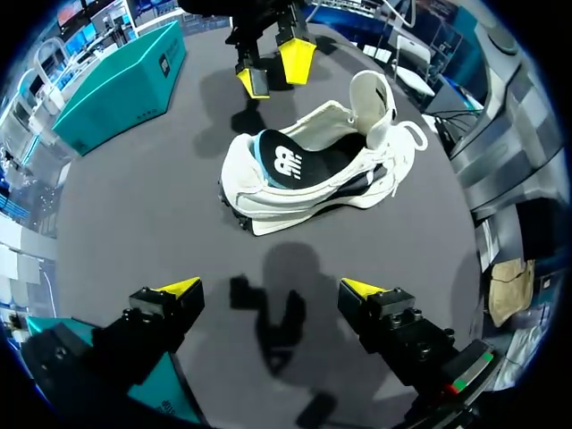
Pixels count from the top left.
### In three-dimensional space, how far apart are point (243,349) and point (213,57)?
26.0 inches

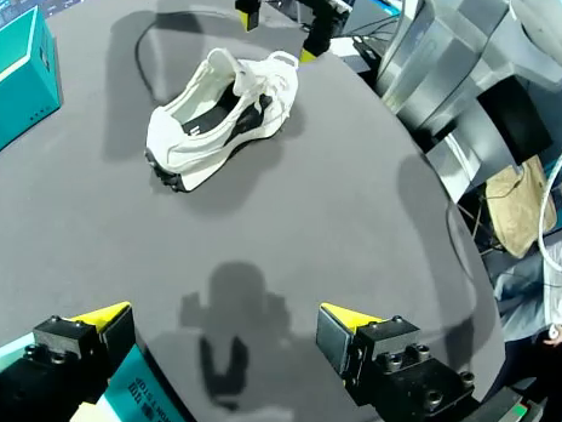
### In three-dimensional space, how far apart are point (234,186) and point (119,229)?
6.8 inches

